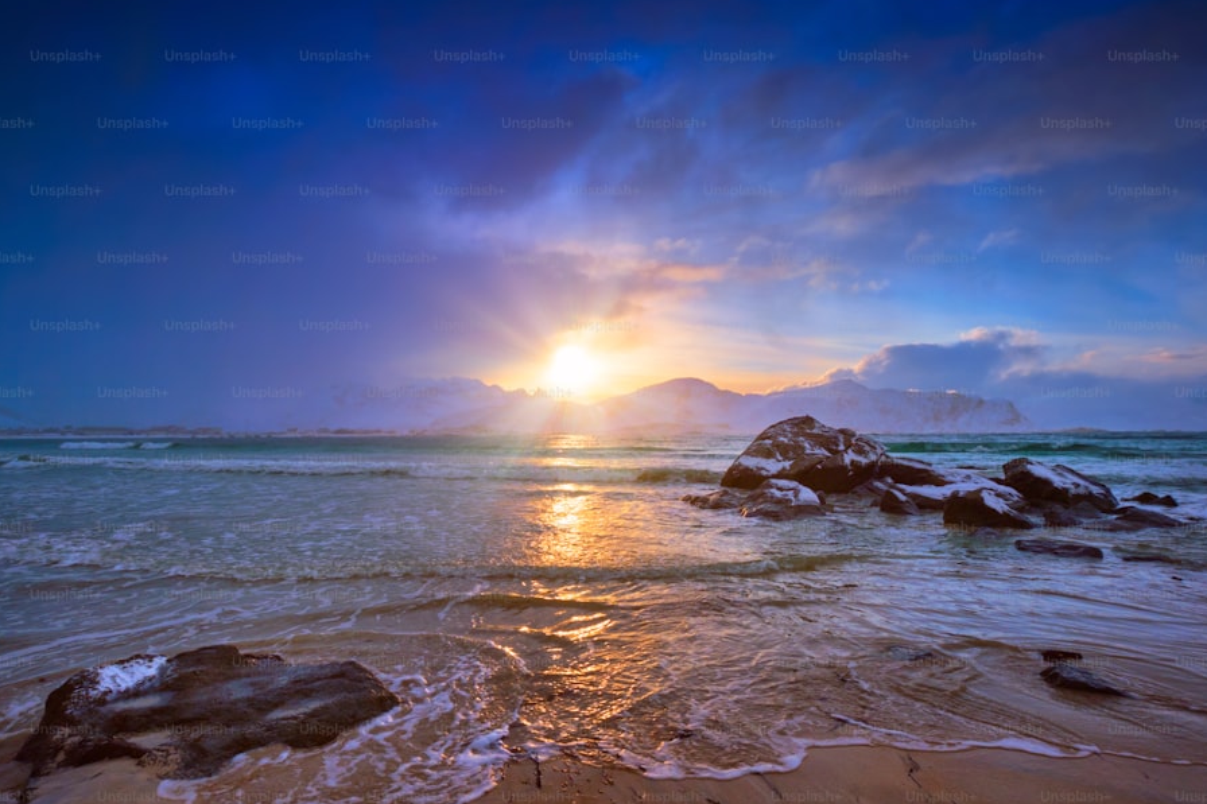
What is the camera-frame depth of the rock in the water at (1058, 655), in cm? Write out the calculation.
Opposite edges: (1040, 655), (1082, 655)
True size across the view ≈ 36.2 cm
Size in the image = 1082 − 1040 = 42 px
Focal length ≈ 550 px
Distance = focal length × true size ÷ size in the image = 550 × 36.2 ÷ 42 = 474.0 cm
